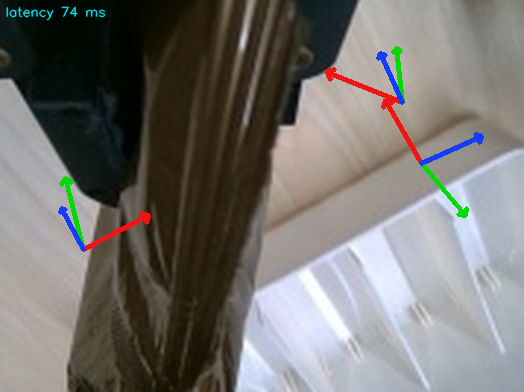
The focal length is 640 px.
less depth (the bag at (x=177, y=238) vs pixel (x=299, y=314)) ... The bag at (x=177, y=238)
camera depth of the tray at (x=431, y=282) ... 16.6 inches
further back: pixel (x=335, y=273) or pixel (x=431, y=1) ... Pixel (x=335, y=273)
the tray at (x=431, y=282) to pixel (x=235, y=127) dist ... 14.9 inches
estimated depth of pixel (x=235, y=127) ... 2.6 inches
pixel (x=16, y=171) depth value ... 12.1 inches
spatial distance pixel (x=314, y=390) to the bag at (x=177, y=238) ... 13.2 inches
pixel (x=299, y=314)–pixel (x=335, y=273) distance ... 1.4 inches
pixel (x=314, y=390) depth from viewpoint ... 15.1 inches
